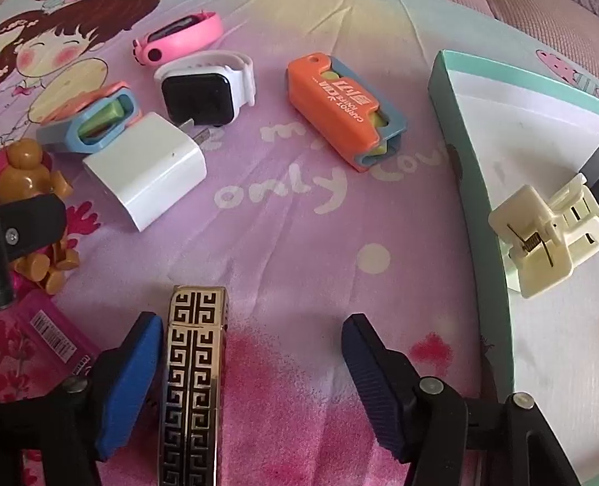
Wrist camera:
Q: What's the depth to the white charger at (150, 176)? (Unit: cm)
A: 12.5 centimetres.
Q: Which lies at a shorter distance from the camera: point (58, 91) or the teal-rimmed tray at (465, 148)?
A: The teal-rimmed tray at (465, 148).
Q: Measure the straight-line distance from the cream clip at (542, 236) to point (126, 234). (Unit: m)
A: 0.168 metres.
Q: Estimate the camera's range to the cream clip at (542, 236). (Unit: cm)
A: 9.6 centimetres.
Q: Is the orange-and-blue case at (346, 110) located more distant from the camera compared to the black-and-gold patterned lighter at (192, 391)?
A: Yes.
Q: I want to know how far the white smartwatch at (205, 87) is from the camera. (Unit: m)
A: 0.149 metres.
